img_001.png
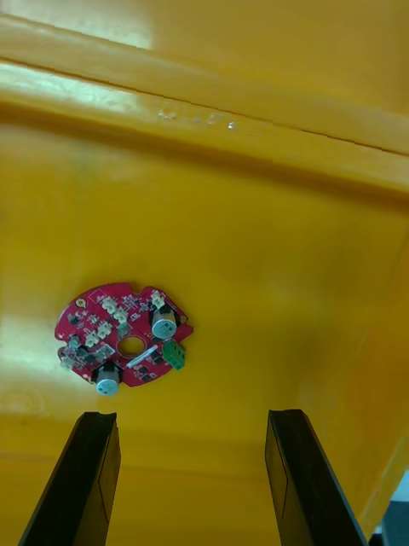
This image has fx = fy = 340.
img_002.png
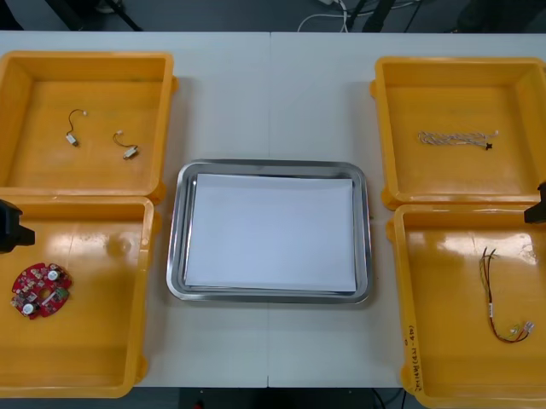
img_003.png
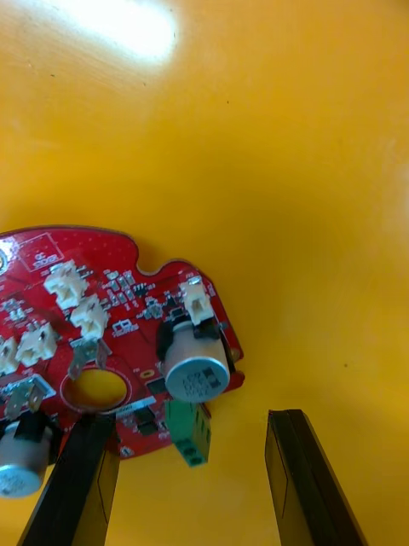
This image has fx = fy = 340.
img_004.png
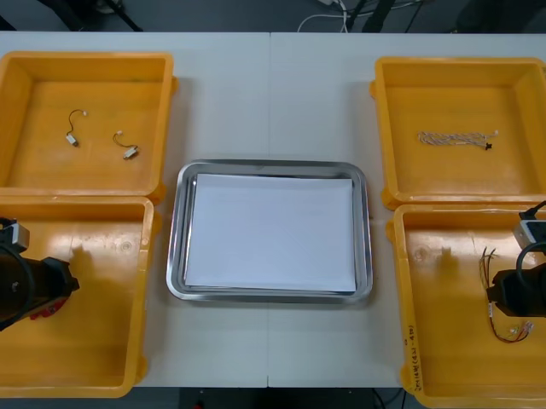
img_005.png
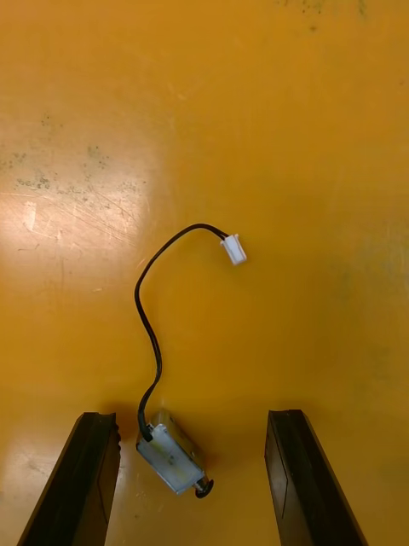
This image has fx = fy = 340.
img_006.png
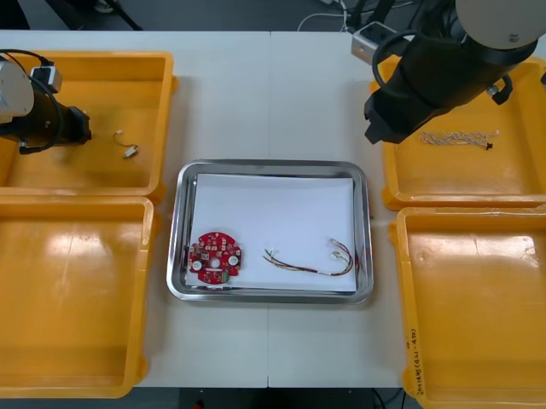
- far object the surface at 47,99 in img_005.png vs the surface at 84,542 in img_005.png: surface at 47,99 in img_005.png
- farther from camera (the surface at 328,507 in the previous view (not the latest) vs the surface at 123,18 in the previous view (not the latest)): surface at 123,18 in the previous view (not the latest)
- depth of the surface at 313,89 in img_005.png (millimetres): 101
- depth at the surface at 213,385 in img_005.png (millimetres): 107
